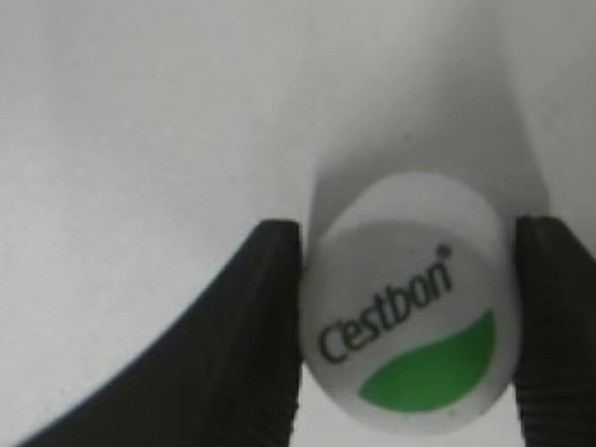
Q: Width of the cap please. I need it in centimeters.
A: ~2.8 centimeters
